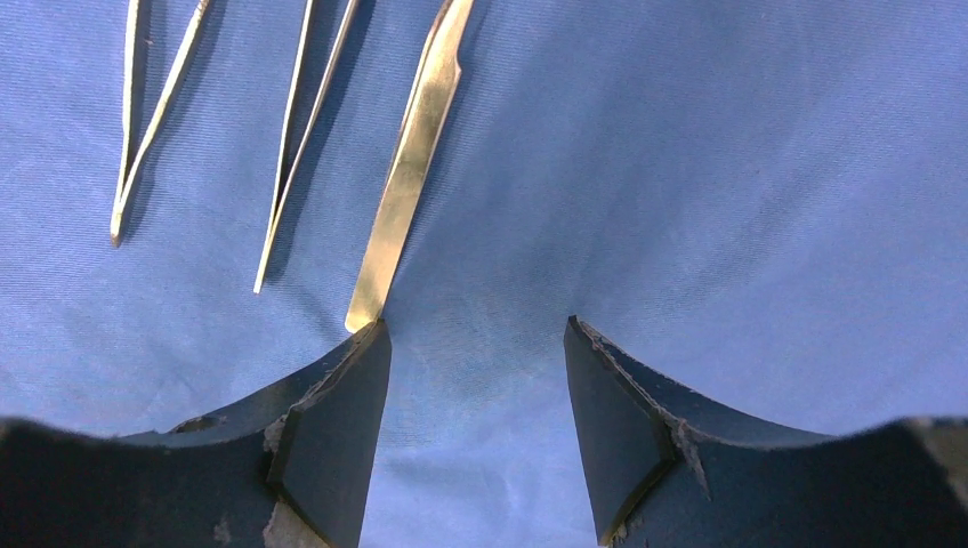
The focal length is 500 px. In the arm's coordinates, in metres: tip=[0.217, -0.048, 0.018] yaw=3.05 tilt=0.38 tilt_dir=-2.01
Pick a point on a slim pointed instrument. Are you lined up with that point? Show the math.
Slim pointed instrument: at (438, 69)
Spot straight below the gripper: (472, 312)
Gap right in the image ≈ -0.008 m
Gap up in the image ≈ 0.073 m
Image right, in the arm's axes = (cos(yaw), sin(yaw)) = (cos(3.05), sin(3.05)) = (-0.996, 0.091)
Image up, in the arm's axes = (-sin(yaw), cos(yaw)) = (-0.091, -0.996)
Move = gap right · image right + gap up · image up = -0.008 · (-0.996, 0.091) + 0.073 · (-0.091, -0.996) = (0.001, -0.073) m
Target = tip + move = (0.217, -0.048) + (0.001, -0.073) = (0.218, -0.121) m
Distance to move = √(0.001² + (-0.073)²) = 0.073 m
Lined up (within 0.02 m)? 0.073 ≥ 0.02, so no
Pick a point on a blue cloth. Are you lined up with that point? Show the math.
Blue cloth: at (696, 188)
Spot straight below the gripper: (472, 312)
Gap right in the image ≈ 0.066 m
Gap up in the image ≈ 0.039 m
Image right, in the arm's axes = (cos(yaw), sin(yaw)) = (cos(3.05), sin(3.05)) = (-0.996, 0.091)
Image up, in the arm's axes = (-sin(yaw), cos(yaw)) = (-0.091, -0.996)
Move = gap right · image right + gap up · image up = 0.066 · (-0.996, 0.091) + 0.039 · (-0.091, -0.996) = (-0.069, -0.033) m
Target = tip + move = (0.217, -0.048) + (-0.069, -0.033) = (0.148, -0.081) m
Distance to move = √((-0.069)² + (-0.033)²) = 0.076 m
Lined up (within 0.02 m)? 0.076 ≥ 0.02, so no
